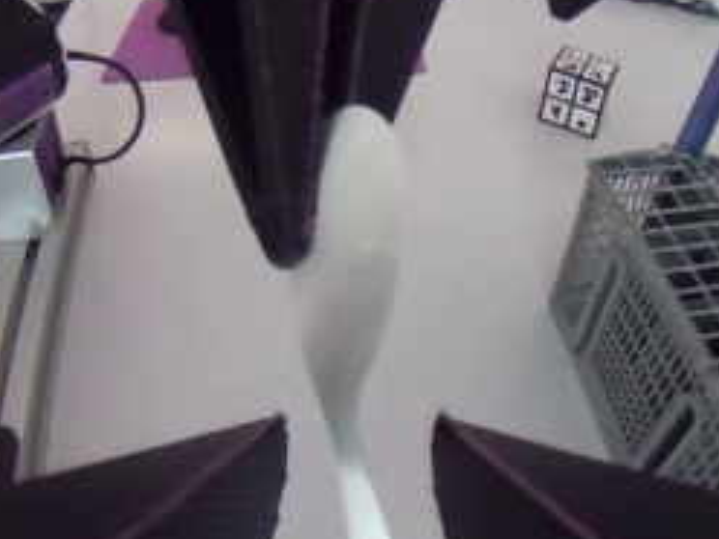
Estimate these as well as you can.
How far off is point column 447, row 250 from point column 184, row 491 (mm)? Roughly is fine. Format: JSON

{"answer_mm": 432}

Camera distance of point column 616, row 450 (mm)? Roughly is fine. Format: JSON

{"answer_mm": 354}

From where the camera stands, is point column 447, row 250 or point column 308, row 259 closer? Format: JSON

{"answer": "point column 308, row 259"}

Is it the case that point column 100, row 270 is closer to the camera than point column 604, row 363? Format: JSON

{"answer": false}

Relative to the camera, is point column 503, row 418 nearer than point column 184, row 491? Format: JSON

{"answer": false}

